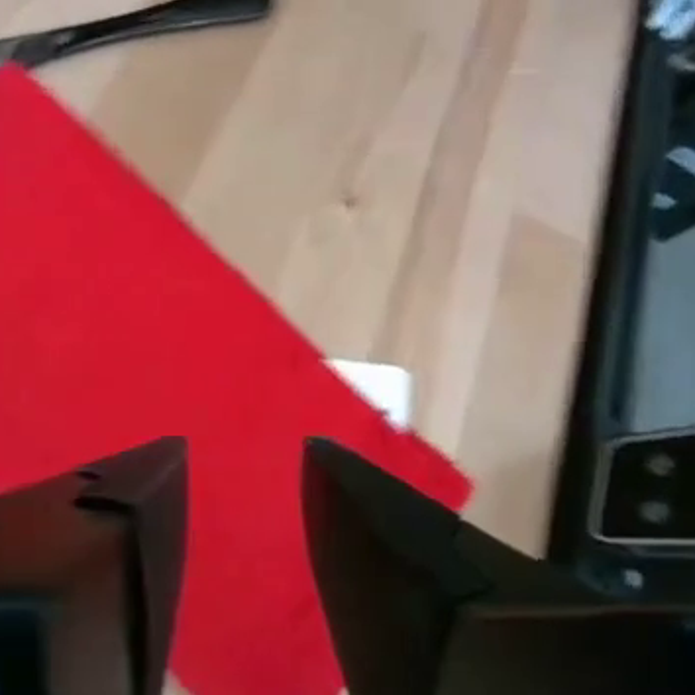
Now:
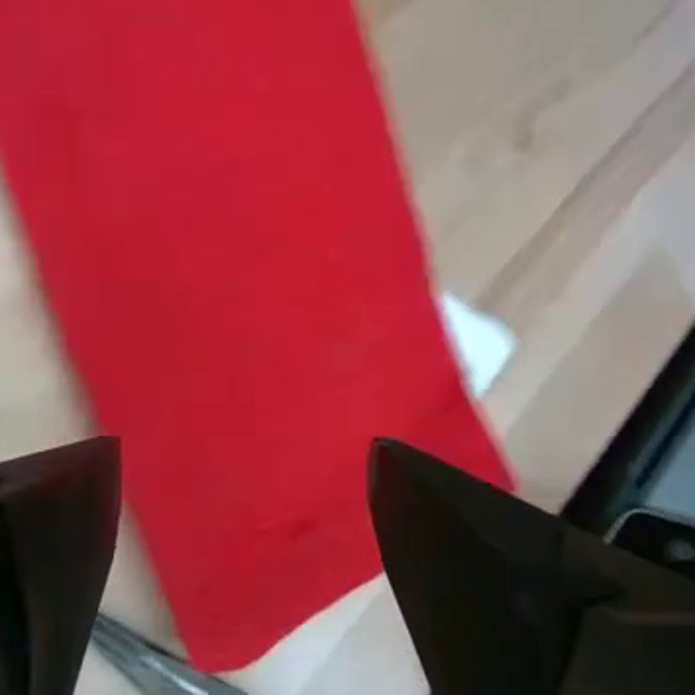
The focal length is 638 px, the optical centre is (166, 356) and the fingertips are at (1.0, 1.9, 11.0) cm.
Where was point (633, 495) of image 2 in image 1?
[614, 426]
